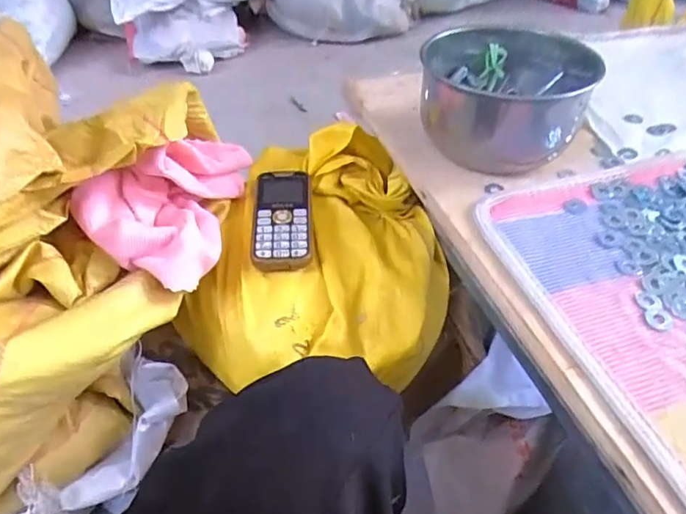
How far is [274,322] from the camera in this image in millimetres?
479

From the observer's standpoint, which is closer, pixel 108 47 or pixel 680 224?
pixel 680 224

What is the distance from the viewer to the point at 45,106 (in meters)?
0.661

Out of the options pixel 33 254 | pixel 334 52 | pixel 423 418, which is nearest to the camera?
pixel 33 254

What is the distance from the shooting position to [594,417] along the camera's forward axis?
33.2 cm

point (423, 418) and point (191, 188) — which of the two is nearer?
point (191, 188)

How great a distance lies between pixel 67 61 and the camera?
1522 mm

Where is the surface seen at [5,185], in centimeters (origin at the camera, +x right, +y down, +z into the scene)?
(-23.9, -5.0, 37.6)

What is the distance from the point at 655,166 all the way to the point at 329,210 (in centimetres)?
33.5

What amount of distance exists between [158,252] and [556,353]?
1.080 ft

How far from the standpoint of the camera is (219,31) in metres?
1.512

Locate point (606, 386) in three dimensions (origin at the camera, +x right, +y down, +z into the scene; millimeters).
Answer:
(171, 84, 342)

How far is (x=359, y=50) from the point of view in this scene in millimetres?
2449

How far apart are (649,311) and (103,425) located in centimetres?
49.5

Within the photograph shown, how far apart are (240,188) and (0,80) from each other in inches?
9.43

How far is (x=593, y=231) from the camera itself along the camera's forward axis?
17.93 inches

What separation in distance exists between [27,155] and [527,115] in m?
0.419

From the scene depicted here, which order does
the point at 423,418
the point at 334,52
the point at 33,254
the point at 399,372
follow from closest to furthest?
1. the point at 33,254
2. the point at 399,372
3. the point at 423,418
4. the point at 334,52

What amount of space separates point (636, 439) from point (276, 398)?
0.224m

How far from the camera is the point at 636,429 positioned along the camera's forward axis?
318 mm

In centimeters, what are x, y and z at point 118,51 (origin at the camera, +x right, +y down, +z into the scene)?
(-60.0, -54.9, 141.8)

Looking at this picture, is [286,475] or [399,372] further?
[399,372]

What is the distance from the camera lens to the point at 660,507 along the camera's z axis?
11.48 inches
